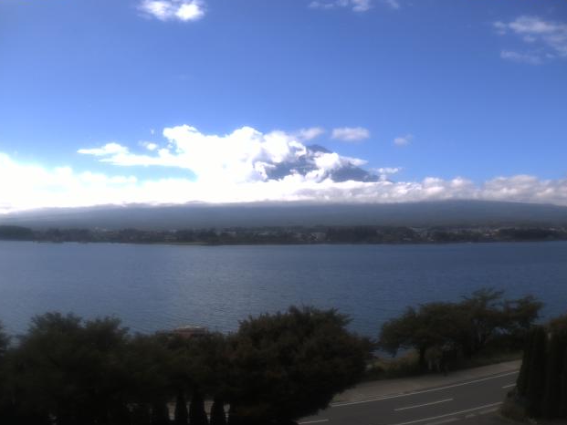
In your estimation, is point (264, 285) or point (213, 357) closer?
point (213, 357)

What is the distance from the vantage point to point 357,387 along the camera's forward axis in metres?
17.6

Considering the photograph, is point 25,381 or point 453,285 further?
point 453,285

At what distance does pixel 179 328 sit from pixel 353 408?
9984 millimetres

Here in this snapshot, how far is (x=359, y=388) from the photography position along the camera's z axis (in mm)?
17609

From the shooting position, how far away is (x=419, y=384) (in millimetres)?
18288

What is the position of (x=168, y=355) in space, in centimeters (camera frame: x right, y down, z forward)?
(-203, 253, 1072)

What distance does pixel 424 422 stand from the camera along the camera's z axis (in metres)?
13.6

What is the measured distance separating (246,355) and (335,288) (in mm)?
33618

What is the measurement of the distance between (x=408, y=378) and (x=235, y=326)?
12.2m

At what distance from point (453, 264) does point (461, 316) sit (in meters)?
47.1

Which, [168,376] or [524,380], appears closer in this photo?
[168,376]

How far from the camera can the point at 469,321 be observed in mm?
23220

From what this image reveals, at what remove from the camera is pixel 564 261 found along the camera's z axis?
72.8 m

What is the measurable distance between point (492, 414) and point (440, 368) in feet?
20.2

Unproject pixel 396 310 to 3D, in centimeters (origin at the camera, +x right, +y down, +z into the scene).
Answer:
(640, 556, 3438)

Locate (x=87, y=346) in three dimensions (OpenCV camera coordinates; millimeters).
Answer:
(-3253, 2218, 10053)

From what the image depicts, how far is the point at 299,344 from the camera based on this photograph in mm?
11395

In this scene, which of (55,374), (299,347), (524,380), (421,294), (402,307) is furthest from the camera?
(421,294)

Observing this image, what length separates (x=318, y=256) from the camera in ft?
257

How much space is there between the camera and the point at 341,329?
12.2m

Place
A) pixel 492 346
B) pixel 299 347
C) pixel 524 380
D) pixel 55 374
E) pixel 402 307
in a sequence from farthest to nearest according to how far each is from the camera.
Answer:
pixel 402 307 → pixel 492 346 → pixel 524 380 → pixel 299 347 → pixel 55 374

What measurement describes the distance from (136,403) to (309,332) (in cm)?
357
